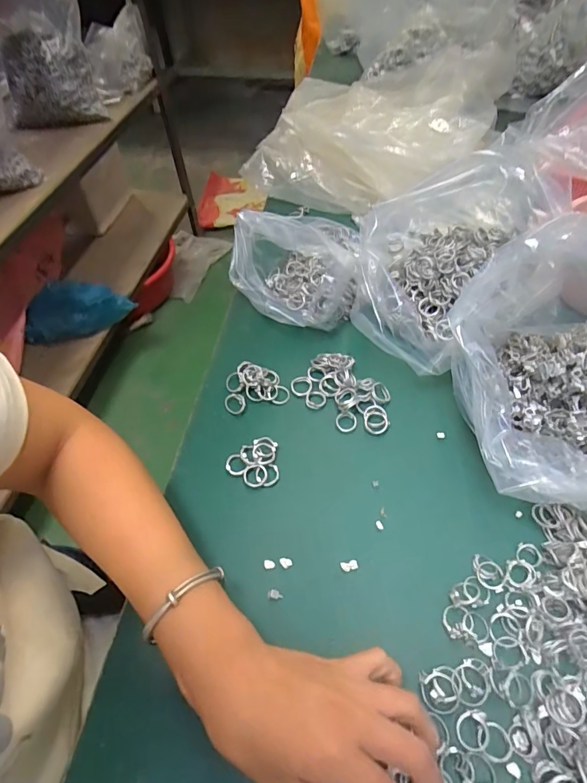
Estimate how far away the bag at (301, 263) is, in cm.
50.1
